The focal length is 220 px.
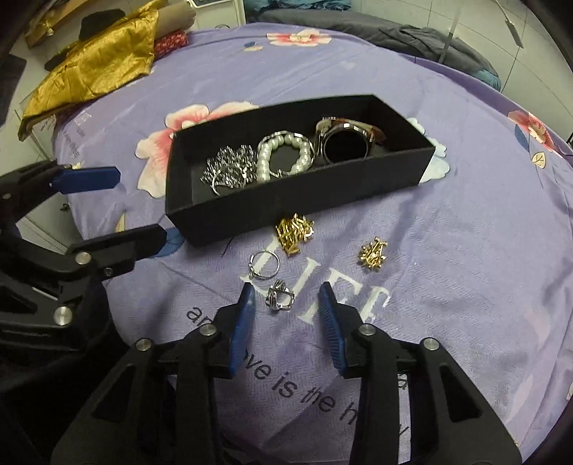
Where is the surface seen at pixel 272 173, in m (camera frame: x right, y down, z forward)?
(-0.011, -0.047, 0.175)

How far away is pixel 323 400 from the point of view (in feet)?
0.314

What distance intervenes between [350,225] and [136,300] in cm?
16.7

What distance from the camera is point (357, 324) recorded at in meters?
0.084

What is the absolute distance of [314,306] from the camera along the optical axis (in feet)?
0.410

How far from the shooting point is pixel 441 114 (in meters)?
0.224

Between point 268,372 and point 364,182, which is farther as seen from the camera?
point 364,182

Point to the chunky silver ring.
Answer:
(279, 296)

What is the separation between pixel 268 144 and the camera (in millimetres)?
181

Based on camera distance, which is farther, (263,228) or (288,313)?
(263,228)

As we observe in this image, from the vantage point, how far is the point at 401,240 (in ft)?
0.453

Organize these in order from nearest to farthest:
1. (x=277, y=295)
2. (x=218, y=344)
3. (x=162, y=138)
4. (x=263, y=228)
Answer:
(x=218, y=344), (x=277, y=295), (x=263, y=228), (x=162, y=138)

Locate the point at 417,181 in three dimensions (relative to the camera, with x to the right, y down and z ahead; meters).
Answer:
(0.112, -0.043, 0.160)

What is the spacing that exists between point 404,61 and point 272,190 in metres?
0.488

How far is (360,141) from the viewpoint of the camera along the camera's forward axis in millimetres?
156

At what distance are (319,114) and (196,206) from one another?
5.68 inches

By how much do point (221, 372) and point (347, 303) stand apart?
0.277 ft

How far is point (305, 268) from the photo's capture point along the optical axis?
0.458ft
